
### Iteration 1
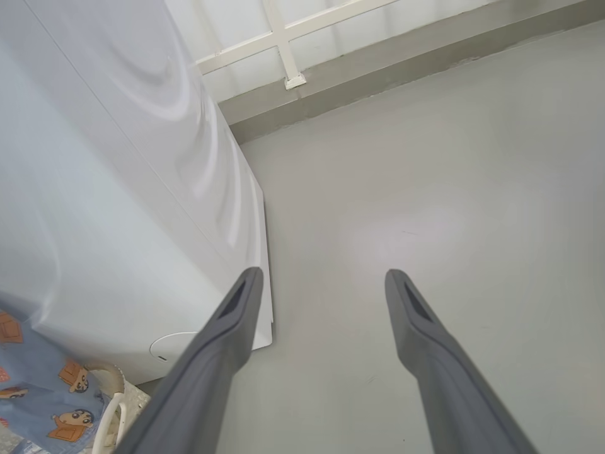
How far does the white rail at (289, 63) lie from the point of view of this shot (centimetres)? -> 96.6

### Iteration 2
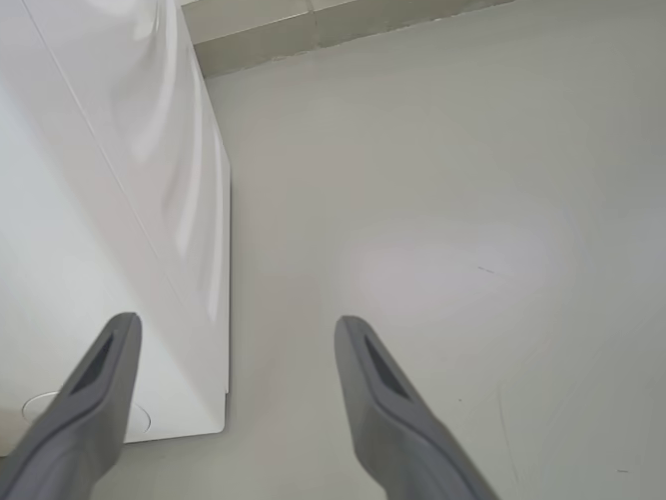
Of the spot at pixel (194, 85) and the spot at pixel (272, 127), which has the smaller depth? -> spot at pixel (194, 85)
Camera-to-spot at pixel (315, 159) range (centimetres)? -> 71.1
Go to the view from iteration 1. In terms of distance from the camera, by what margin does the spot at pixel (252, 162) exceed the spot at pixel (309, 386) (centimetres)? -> 50.3
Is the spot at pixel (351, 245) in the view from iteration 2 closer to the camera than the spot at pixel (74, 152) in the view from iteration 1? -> Nope.
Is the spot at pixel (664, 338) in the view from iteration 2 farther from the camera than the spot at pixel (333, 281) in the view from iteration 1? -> Nope.
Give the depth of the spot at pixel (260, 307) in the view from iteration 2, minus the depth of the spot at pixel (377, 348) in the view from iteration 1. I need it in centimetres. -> 10.2
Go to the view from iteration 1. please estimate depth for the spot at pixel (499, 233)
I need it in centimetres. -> 49.3
